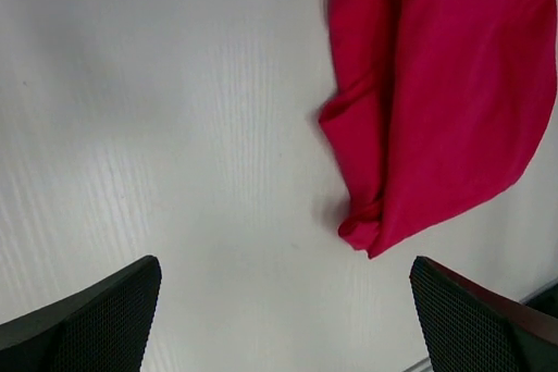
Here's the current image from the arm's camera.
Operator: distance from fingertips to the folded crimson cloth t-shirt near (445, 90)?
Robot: about 8.6 inches
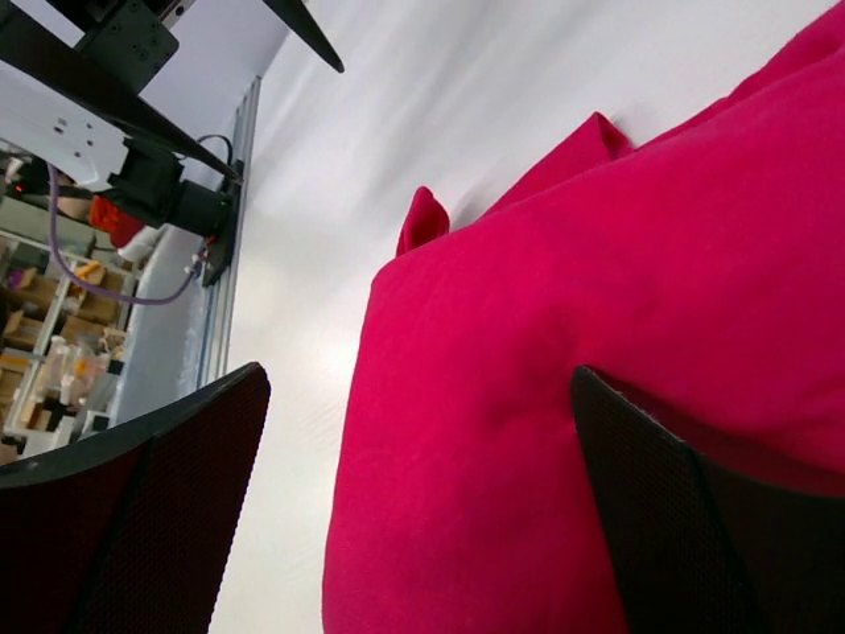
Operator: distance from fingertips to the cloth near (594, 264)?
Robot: about 2.4 inches
